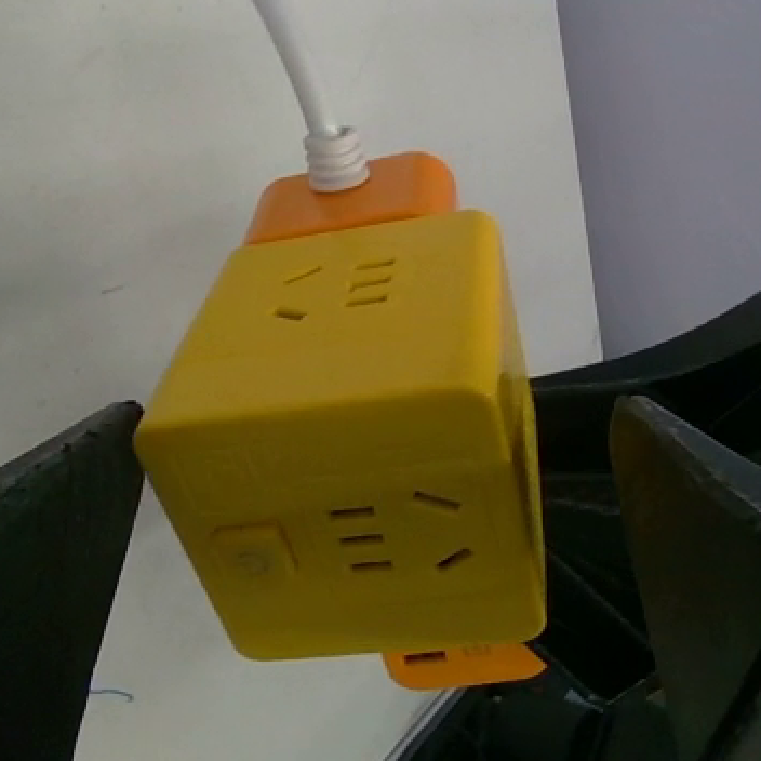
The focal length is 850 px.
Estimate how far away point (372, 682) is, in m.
0.420
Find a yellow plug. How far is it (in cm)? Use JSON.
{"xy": [338, 442], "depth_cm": 12.5}
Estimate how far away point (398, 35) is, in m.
0.447
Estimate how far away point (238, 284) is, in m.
0.158
